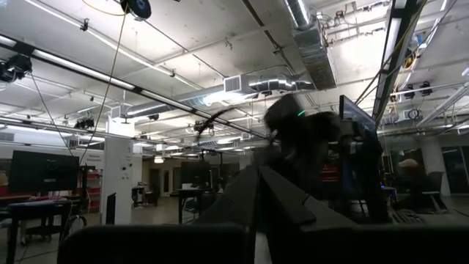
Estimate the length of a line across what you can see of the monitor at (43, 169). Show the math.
Actual size ≈ 32.3 cm
Opposite edges: (42, 191), (45, 153)
Apparent size = √((45 − 42)² + (191 − 153)²) = 38 px
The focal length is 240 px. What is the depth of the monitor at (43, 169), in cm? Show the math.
Depth = focal length × actual size / apparent size = 240 × 32.3 / 38 = 204.0 cm
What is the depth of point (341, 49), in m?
3.06
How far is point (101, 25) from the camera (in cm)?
251.3
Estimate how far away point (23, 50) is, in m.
2.44
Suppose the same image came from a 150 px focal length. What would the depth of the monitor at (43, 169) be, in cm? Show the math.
Depth = focal length × actual size / apparent size = 150 × 32.3 / 38 = 127.5 cm
